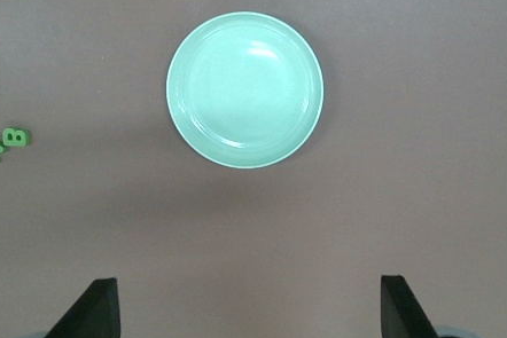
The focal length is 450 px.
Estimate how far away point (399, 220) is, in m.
0.610
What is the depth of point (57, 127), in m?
0.595
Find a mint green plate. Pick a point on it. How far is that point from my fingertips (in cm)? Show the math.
Where the fingertips would meet: at (249, 284), depth ~ 16.4 cm
Mint green plate: at (244, 78), depth ~ 57.8 cm
Ahead = object depth - fingertip depth = 57.8 - 16.4 = 41.4 cm
Right of the fingertips ~ -3.4 cm
Down from the fingertips ~ -11.8 cm
Straight-line distance = sqrt(ahead**2 + right**2 + down**2) = sqrt(41.4**2 + (-3.4)**2 + (-11.8)**2) = 43.2 cm
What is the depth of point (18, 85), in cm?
58.5
